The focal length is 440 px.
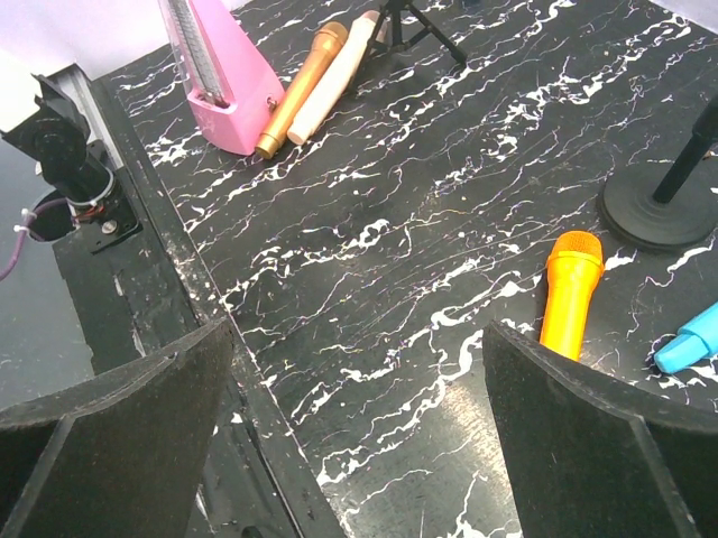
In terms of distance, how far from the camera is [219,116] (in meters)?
0.541

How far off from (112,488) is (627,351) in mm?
429

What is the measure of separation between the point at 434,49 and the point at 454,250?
336 millimetres

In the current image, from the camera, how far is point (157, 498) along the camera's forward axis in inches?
3.75

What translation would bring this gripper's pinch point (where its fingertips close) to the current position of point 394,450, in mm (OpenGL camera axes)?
(32, -136, -238)

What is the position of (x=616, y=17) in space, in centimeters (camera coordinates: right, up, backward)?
(35.6, 35.5, -60.2)

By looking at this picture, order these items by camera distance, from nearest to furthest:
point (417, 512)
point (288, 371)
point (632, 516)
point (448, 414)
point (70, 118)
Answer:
point (632, 516) < point (417, 512) < point (448, 414) < point (288, 371) < point (70, 118)

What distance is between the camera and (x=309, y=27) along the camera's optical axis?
2.289 ft

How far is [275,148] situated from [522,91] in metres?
0.327

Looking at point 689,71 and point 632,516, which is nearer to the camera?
point 632,516

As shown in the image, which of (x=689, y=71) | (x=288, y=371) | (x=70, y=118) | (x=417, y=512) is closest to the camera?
(x=417, y=512)

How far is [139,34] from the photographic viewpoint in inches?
29.45

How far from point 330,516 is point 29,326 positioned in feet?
1.354

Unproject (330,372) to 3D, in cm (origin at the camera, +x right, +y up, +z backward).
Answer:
(-2.8, -9.7, -42.9)

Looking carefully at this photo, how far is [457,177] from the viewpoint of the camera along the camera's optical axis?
51.5 centimetres

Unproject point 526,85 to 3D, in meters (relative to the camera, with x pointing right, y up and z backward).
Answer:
(0.217, 0.244, -0.567)

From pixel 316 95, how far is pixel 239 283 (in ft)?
0.888

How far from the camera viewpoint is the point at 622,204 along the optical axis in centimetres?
44.7

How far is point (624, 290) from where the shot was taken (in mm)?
422

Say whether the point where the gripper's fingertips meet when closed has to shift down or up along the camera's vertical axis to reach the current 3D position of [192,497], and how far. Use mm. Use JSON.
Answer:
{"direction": "down", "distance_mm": 40}

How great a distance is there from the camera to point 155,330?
48.4cm

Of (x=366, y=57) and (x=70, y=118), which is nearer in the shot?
(x=70, y=118)

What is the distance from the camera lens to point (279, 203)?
53.7cm

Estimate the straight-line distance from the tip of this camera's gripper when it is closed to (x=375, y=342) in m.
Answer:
0.292

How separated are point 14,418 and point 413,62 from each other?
65.5 centimetres

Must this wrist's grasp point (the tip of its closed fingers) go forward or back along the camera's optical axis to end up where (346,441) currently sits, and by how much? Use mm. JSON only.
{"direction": "forward", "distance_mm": 248}

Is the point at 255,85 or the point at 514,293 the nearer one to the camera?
the point at 514,293
